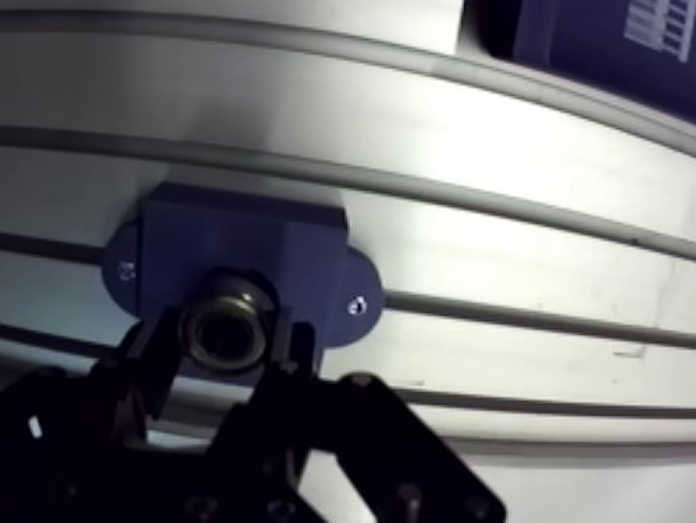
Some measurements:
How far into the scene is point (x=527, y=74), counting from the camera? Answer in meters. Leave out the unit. 0.197
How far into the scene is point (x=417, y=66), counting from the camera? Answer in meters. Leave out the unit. 0.196
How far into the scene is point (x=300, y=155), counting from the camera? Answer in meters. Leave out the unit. 0.202
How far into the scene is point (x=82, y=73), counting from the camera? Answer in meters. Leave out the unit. 0.182
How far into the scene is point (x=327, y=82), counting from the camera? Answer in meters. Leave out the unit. 0.192
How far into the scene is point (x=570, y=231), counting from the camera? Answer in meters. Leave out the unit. 0.224
